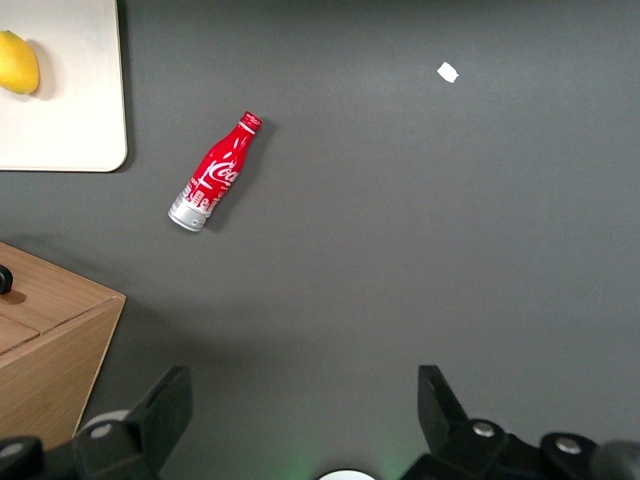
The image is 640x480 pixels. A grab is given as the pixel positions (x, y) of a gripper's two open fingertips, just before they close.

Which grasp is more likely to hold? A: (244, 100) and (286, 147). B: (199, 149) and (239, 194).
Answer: B

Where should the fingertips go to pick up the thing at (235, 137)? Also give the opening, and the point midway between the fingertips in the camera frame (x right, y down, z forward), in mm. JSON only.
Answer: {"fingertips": [[199, 157], [239, 187]], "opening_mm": 72, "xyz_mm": [-153, -100, 561]}

